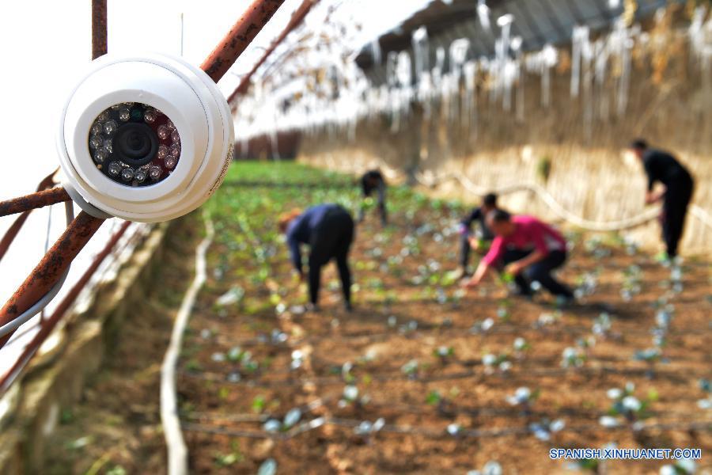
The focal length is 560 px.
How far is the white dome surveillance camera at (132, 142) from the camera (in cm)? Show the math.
Edges: (56, 136), (233, 136)
True span ≈ 23.4 cm
Span in pixels = 233 − 56 = 177 px
Distance from the camera = focal length × true span ÷ span in pixels = 560 × 23.4 ÷ 177 = 74.0 cm
